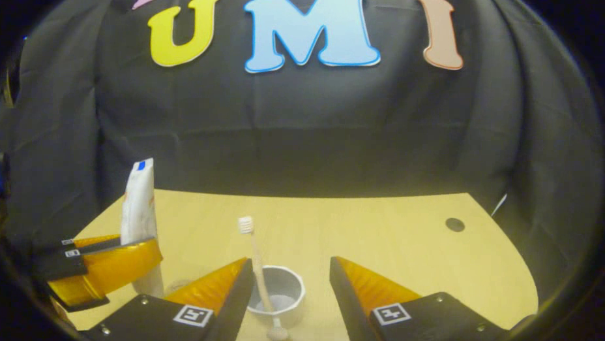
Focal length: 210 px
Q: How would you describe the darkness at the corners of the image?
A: The corners are darkened by a strong vignette.
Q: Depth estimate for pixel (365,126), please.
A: 20.4 inches
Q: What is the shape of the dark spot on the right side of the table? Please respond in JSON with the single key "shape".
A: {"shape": "round"}
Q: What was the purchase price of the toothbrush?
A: The photo cannot tell.
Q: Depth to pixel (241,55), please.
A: 19.2 inches
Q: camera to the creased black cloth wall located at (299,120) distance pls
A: 21.2 inches
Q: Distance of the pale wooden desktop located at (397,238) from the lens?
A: 14.7 inches
